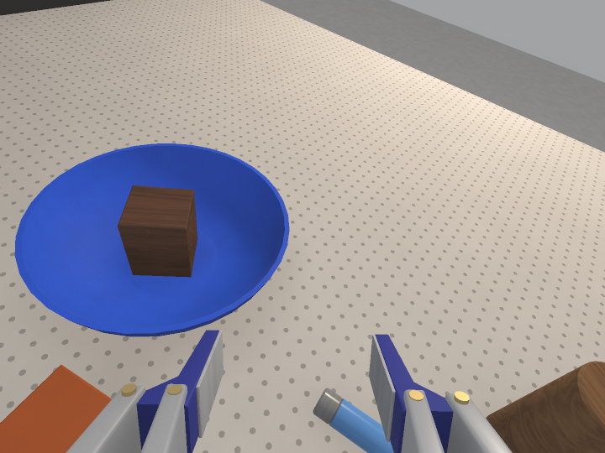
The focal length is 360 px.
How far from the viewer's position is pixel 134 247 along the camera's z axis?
211 millimetres

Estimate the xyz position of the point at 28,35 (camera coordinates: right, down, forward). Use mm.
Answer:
(-331, -231, 431)

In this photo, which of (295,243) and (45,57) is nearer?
(295,243)

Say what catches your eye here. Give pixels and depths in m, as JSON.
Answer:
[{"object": "cylinder", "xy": [557, 415], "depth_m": 0.155}, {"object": "block", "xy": [52, 415], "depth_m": 0.151}, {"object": "bowl", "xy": [92, 256], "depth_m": 0.230}]

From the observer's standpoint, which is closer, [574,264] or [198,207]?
[198,207]

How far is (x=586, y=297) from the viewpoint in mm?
291

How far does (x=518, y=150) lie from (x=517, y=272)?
21.3 centimetres

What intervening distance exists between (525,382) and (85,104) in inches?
17.42

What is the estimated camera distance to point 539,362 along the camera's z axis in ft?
0.795

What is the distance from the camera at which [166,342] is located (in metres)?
0.210

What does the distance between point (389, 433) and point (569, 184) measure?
1.340ft

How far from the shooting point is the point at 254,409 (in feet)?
0.635

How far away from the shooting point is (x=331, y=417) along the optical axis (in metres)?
0.185

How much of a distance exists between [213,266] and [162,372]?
0.074m

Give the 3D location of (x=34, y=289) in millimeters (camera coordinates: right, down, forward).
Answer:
(-129, 31, 172)

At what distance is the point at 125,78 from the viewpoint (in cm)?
40.1

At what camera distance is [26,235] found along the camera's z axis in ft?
0.637

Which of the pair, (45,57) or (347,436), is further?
(45,57)
